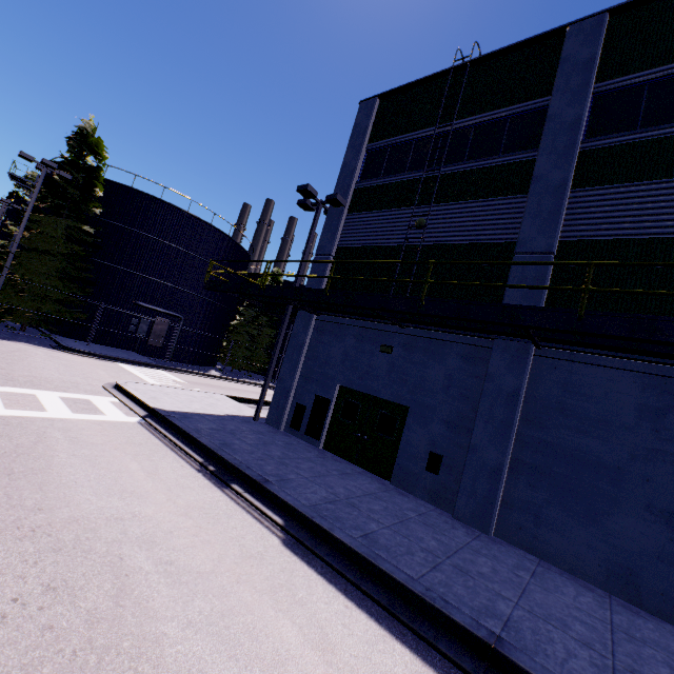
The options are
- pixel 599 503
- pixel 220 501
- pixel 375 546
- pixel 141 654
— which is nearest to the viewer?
pixel 141 654

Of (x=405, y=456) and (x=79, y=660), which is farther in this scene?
(x=405, y=456)

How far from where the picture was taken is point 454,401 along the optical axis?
32.1 feet

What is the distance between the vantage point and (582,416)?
7918 millimetres

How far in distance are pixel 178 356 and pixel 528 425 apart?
2752 cm

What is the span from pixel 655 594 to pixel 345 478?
6.76 meters

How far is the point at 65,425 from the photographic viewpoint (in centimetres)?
835

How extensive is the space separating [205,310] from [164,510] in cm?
2672

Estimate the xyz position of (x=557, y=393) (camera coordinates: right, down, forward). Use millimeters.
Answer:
(5452, 1392, 8328)

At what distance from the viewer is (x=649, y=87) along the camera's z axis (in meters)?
8.89

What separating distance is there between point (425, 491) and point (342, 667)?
6.43m

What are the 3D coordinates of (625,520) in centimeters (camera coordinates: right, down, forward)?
(604, 386, 707)

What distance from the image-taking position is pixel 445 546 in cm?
700

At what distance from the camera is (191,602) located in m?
4.03

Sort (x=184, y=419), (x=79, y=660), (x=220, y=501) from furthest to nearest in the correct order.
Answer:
(x=184, y=419) > (x=220, y=501) > (x=79, y=660)

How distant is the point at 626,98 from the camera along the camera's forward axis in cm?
916

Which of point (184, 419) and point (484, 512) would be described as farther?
point (184, 419)

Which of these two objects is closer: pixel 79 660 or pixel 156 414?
pixel 79 660

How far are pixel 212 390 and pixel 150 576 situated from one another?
55.1 feet

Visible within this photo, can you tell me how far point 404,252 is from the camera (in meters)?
12.1

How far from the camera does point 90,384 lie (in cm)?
1313

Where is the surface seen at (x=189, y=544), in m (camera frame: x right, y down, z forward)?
(-2.24, 3.15, 5.10)

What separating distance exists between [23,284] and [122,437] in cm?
1959
